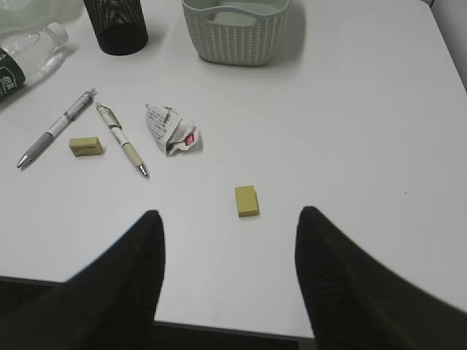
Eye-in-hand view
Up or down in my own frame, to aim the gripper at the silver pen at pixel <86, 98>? down
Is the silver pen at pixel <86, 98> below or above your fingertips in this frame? above
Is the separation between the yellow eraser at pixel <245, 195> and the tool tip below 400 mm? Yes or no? yes
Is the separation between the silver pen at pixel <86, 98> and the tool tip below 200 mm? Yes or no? no
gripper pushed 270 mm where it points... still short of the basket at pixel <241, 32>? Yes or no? yes
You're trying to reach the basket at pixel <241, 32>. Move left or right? right
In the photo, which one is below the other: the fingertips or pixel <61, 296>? pixel <61, 296>
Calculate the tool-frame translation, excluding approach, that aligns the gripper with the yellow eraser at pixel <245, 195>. right: 19 mm, then down: 118 mm
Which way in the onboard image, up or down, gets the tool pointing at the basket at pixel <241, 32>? up
